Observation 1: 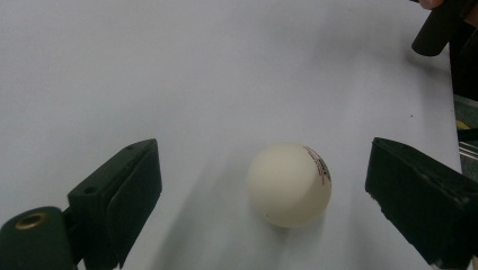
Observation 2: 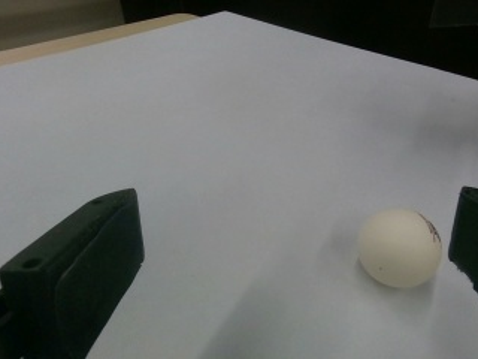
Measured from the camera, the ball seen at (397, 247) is 15 cm away.
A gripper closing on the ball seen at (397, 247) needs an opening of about 4 cm.
